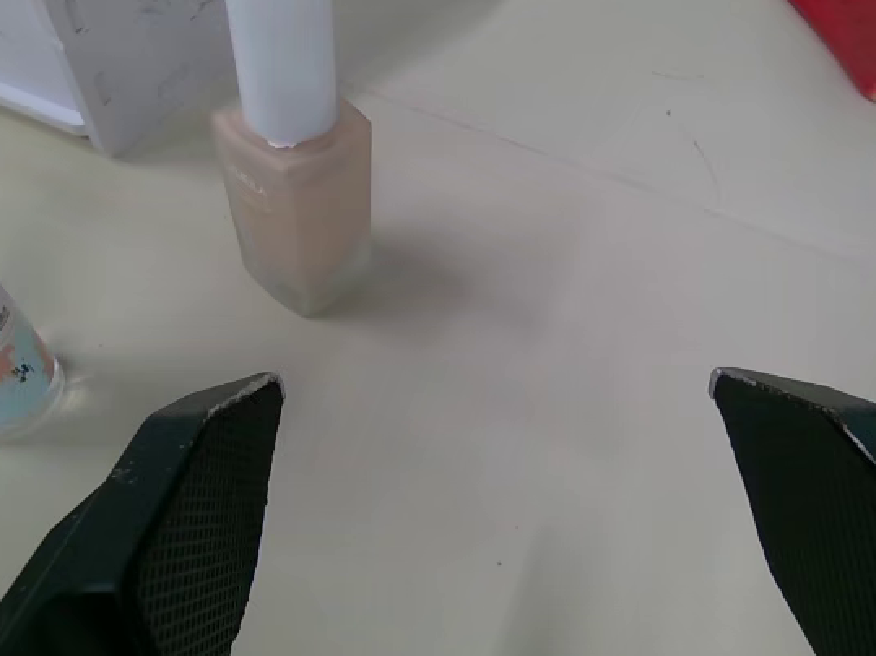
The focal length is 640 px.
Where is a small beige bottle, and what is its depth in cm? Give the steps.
Location: (293, 145)
Edge pixels: (213, 132), (369, 132)
Size in pixels = 369 - 213 = 156 px
Physical size ≈ 4.1 cm
Distance = focal length * physical size / size in pixels = 640 * 4.1 / 156 = 16.8 cm
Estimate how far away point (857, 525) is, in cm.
6.8
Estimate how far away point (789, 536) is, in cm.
8.1
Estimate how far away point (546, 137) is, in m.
0.28
